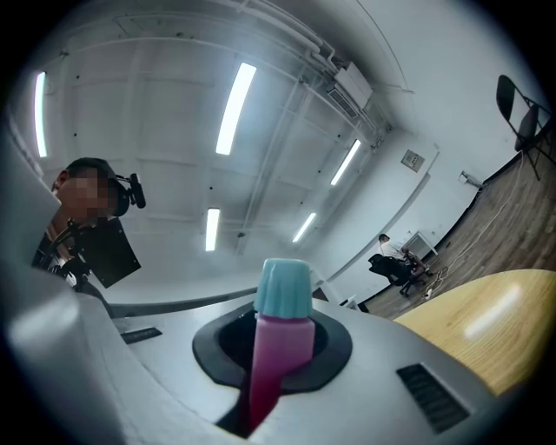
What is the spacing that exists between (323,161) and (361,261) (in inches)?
155.24

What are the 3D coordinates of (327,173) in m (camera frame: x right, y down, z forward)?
(1.731, -1.698, 4.202)

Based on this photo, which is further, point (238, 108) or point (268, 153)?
point (268, 153)

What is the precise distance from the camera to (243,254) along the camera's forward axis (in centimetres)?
523.9

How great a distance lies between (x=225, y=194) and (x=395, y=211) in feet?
17.610

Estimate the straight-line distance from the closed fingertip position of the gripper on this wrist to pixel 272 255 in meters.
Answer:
6.490

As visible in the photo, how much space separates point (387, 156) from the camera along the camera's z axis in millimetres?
3595

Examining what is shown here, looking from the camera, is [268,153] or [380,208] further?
[380,208]

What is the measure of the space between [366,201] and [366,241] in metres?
1.489

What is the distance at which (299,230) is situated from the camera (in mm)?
4866

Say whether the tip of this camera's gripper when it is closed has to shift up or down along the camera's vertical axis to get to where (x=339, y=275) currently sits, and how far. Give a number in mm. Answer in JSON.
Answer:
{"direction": "down", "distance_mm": 2246}

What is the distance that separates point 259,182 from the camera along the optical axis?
11.699ft

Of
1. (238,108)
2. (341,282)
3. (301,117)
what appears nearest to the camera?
(238,108)

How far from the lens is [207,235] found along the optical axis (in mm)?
3089

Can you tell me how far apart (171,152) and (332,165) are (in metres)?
4.565

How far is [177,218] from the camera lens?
130.54 inches

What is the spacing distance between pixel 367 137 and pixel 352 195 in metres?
2.206

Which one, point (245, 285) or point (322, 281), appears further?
point (322, 281)

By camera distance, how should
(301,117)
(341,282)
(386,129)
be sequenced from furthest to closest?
(341,282), (386,129), (301,117)

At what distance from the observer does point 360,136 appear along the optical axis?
3.197 meters

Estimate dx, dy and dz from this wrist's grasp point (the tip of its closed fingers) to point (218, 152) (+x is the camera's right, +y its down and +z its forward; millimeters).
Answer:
(-961, -1209, 1804)

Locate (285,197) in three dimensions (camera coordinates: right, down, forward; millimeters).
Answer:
(269, -856, 4424)

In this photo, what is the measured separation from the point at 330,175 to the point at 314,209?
1498 mm

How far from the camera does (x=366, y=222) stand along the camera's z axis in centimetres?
434.8

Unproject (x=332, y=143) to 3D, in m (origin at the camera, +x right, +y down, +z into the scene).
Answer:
(1.732, -2.500, 3.630)

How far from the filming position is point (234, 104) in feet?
5.006

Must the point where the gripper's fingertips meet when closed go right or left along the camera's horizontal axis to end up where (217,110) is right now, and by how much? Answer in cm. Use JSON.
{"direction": "left", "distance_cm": 122.8}
